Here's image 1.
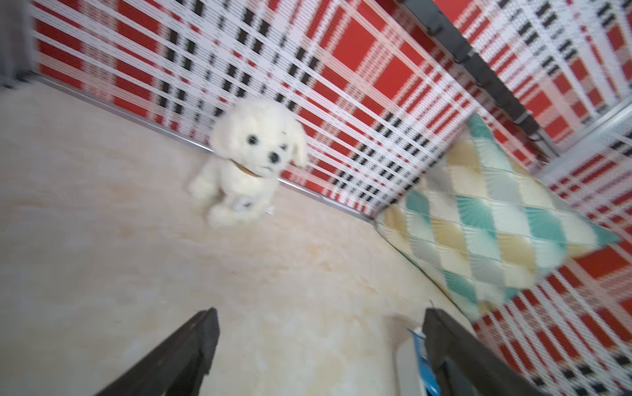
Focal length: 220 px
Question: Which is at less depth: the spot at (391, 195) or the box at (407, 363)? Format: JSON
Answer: {"estimate": "box at (407, 363)"}

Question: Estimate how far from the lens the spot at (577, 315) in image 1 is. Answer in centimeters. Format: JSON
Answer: {"estimate_cm": 54.3}

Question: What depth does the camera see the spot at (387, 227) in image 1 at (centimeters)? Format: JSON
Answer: {"estimate_cm": 68.9}

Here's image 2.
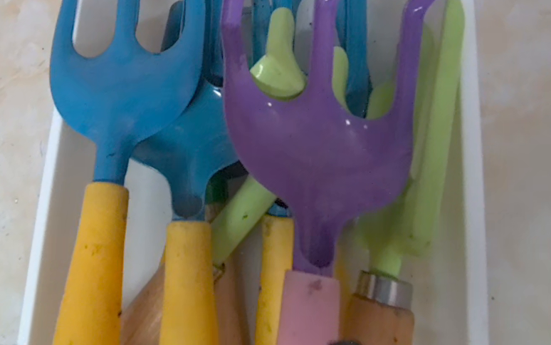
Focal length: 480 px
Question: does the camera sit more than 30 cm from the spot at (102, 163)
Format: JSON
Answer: {"estimate": false}

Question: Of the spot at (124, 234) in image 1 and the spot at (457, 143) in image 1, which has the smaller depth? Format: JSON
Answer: {"estimate": "spot at (124, 234) in image 1"}

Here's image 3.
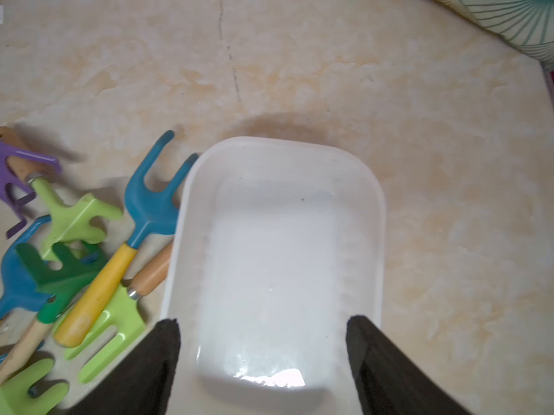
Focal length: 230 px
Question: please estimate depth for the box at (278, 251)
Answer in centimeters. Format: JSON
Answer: {"estimate_cm": 24.4}

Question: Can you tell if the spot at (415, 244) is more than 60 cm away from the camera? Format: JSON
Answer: {"estimate": false}

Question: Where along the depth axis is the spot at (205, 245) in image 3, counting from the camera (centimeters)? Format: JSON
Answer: {"estimate_cm": 23.1}

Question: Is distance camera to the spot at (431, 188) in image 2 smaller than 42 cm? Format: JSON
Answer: {"estimate": true}

